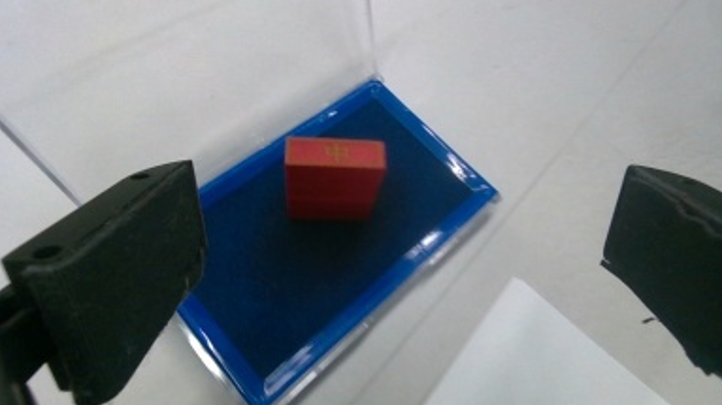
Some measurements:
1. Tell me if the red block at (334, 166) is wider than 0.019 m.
Yes
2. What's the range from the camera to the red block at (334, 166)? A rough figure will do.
14 cm
